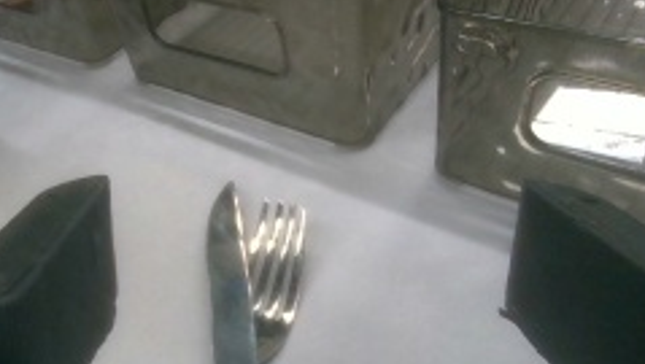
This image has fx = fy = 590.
Operator: closer one? pixel x=58, y=319 / the knife at x=228, y=322
Options: pixel x=58, y=319 | the knife at x=228, y=322
Robot: pixel x=58, y=319
Operator: Estimate depth: pixel x=217, y=327.
Options: 3.2 in | 7.7 in | 5.0 in | 2.1 in
Robot: 7.7 in
Operator: Say whether pixel x=487, y=66 sits closer to the lens than pixel x=341, y=227 does.
Options: Yes | No
Robot: Yes
Operator: In this picture, how far from the camera is pixel x=573, y=257?
Options: 1.8 in | 3.4 in
Robot: 3.4 in
Operator: Which has the lower depth value, pixel x=408, y=211 or pixel x=589, y=254?
Options: pixel x=589, y=254 | pixel x=408, y=211
Robot: pixel x=589, y=254
Operator: Give an estimate of the distance between pixel x=217, y=327 and pixel x=58, y=319.
Options: 5.0 in | 22.7 in | 10.7 in | 2.4 in
Robot: 5.0 in
